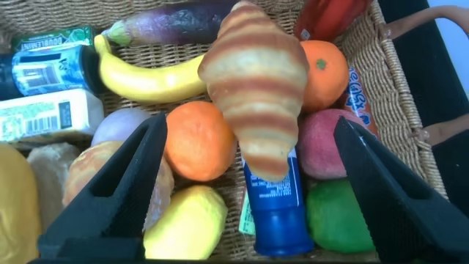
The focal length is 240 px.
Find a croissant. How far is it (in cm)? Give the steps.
Pixel: (256, 88)
Endpoints: (221, 111), (307, 64)
Apparent size = √((307 − 221)² + (111 − 64)²) = 98 px
True size ≈ 7.3 cm
Depth = focal length × true size / apparent size = 240 × 7.3 / 98 = 17.9 cm
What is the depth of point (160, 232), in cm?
19.1
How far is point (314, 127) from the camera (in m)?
0.214
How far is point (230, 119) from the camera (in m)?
0.178
